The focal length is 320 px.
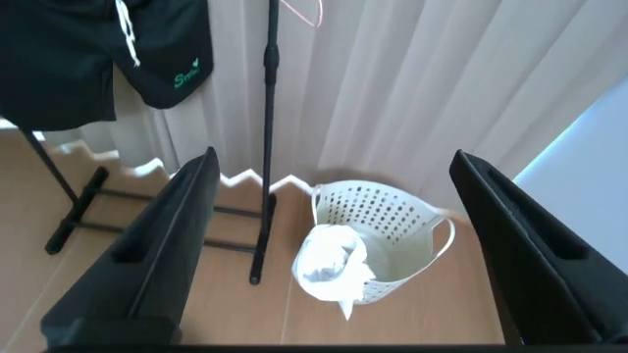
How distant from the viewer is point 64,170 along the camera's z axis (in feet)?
4.599

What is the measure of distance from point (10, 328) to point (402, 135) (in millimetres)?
1499

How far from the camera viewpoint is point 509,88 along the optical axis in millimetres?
984

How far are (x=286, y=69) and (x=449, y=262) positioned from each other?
1099 mm

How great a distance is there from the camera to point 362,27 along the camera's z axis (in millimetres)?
899

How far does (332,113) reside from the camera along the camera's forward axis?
46.56 inches

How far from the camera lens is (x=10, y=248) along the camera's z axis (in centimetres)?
116.1

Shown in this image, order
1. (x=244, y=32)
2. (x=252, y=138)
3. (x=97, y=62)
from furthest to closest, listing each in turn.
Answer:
(x=252, y=138)
(x=244, y=32)
(x=97, y=62)

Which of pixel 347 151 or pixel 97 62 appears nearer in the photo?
pixel 97 62

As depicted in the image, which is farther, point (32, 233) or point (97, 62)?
point (32, 233)

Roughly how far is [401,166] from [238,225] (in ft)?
2.487

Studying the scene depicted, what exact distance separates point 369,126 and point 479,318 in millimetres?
901

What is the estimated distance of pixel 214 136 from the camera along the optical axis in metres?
1.311

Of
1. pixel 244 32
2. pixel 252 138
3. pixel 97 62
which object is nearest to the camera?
pixel 97 62

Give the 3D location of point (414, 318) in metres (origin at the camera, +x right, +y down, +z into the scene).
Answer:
(0.401, 0.557, 1.230)

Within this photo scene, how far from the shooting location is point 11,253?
1.149 meters

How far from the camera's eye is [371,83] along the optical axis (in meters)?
1.057

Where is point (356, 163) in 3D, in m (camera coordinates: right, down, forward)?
(0.195, -0.060, 1.396)

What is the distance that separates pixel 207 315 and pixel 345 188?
0.684 meters

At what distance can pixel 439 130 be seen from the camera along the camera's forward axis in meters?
1.191

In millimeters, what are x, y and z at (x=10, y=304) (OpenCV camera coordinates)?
(-1021, 432, 1042)

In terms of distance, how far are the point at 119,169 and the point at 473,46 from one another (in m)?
1.512

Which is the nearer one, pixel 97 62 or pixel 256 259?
pixel 97 62
